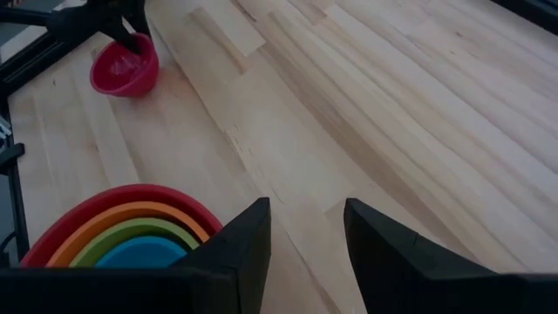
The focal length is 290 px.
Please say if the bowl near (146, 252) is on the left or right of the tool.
left

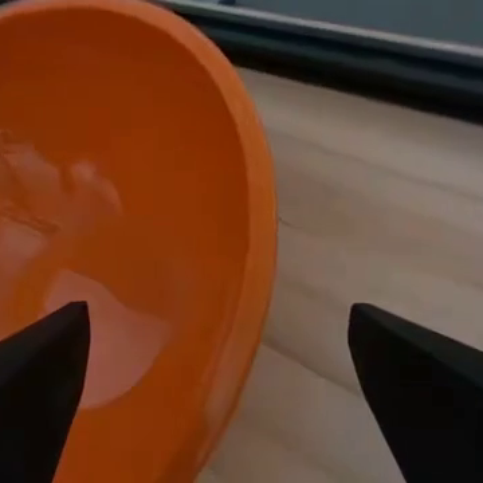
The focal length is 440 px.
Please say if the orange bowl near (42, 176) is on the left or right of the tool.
left

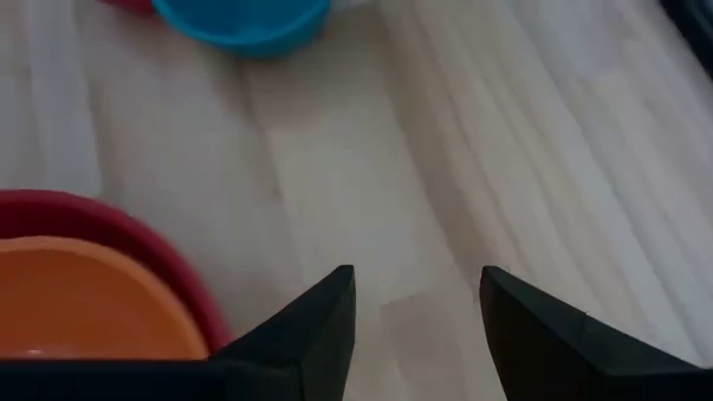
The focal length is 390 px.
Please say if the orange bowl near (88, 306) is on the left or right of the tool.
left

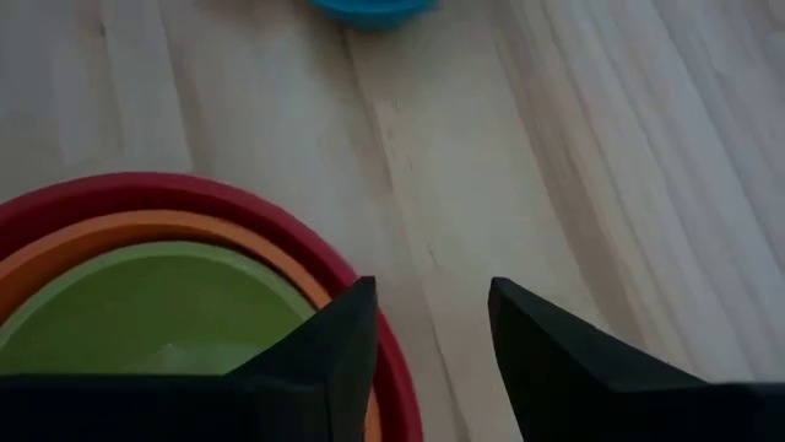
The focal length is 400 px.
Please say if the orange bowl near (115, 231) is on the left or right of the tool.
left

